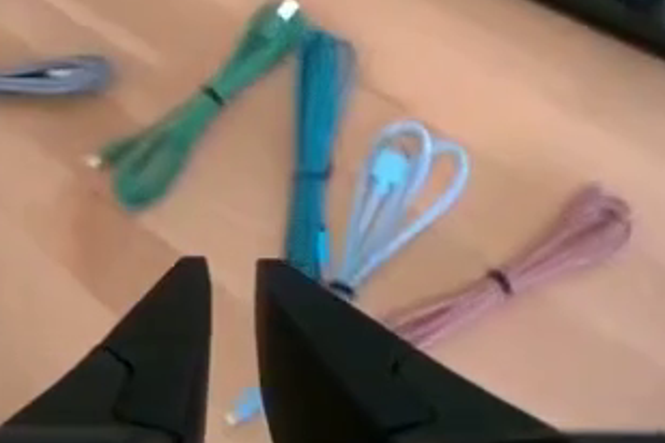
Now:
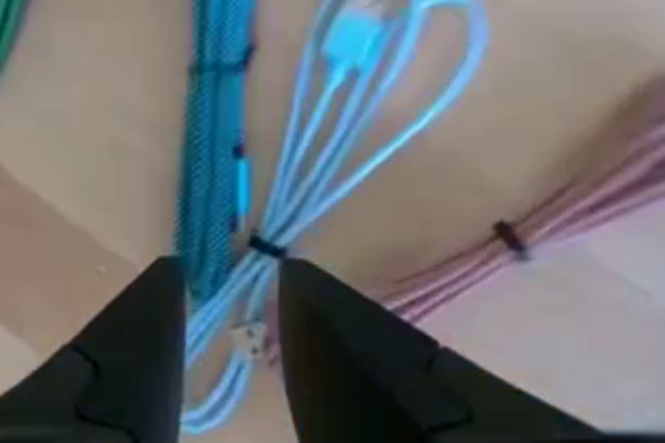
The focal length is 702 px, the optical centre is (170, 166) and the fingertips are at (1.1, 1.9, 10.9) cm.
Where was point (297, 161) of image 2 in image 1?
[357, 234]
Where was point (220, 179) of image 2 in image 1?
[311, 239]
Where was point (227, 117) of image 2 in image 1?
[315, 204]
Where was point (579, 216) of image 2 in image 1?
[540, 264]
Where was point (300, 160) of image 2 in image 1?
[359, 233]
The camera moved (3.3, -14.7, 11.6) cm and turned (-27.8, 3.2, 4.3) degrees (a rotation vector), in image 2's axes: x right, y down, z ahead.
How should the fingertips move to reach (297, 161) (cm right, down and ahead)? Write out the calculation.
In image 1: (357, 234)
Lens distortion: small
Without the rotation = (357, 234) rotated by (27.8, -3.2, -4.3) degrees = (319, -134)
Disparity in y = -134 - 161 = -295 px
Pixels from centre = -134 - 166 = -300 px
Depth = (focal length * move down - pixels from centre * move ahead) / disparity = (702 * (-14.7) - (-300) * 11.6) / (-295) = (-10319.4 - (-3480)) / (-295) = -6839.4 / (-295) = 23.2 cm
Right of the camera = (x - centre x) * depth / focal length = (297 - 170) * 23.2 / 702 = 4.2 cm
Down from the camera = (y - centre y) * depth / focal length = (161 - 166) * 23.2 / 702 = -0.2 cm
Offset = (right, down, depth) - fingertips = (4.2, -0.2, 23.2) - (1.1, 1.9, 10.9) = (3.1, -2.1, 12.3) cm
Between the fingers? no
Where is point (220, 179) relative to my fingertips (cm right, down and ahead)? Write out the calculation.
In image 1: (311, 239)
Lens distortion: small
Without the rotation = (311, 239) rotated by (27.8, -3.2, -4.3) degrees = (271, -125)
Disparity in y = -125 - 179 = -304 px
Pixels from centre = -125 - 166 = -291 px
Depth = (focal length * move down - pixels from centre * move ahead) / disparity = (702 * (-14.7) - (-291) * 11.6) / (-304) = (-10319.4 - (-3375.6)) / (-304) = -6943.8 / (-304) = 22.8 cm
Right of the camera = (x - centre x) * depth / focal length = (220 - 170) * 22.8 / 702 = 1.6 cm
Down from the camera = (y - centre y) * depth / focal length = (179 - 166) * 22.8 / 702 = 0.4 cm
Offset = (right, down, depth) - fingertips = (1.6, 0.4, 22.8) - (1.1, 1.9, 10.9) = (0.5, -1.5, 11.9) cm
Between the fingers? no
